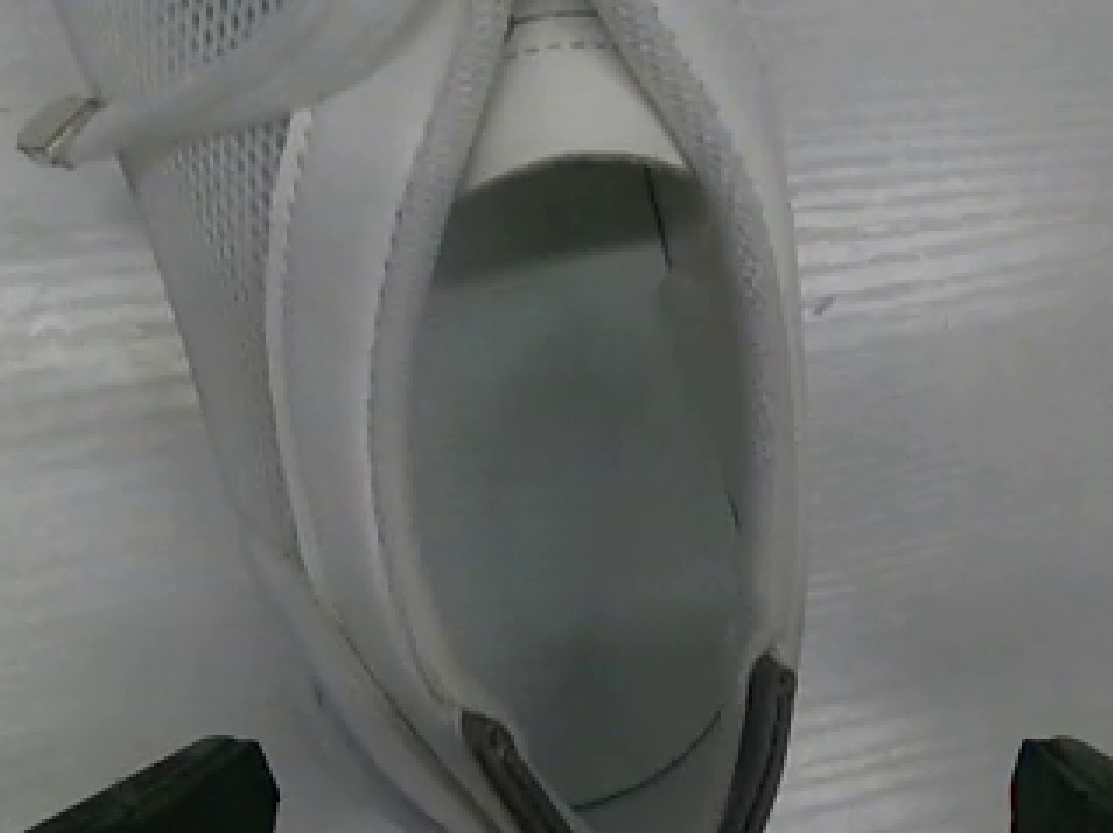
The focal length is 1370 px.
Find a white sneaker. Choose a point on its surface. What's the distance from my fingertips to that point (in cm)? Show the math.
Where the fingertips would meet: at (638, 764), depth ≈ 14.9 cm
White sneaker: at (439, 131), depth ≈ 12.8 cm
Forward = object depth - fingertip depth = 12.8 - 14.9 = -2.1 cm
Right of the fingertips ≈ -1.8 cm
Down from the fingertips ≈ -6.2 cm
Distance = √(forward² + right² + down²) = √((-2.1)² + (-1.8)² + (-6.2)²) = 6.8 cm
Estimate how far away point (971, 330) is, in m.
0.229
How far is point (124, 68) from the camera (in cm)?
15.0
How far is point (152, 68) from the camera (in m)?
0.147
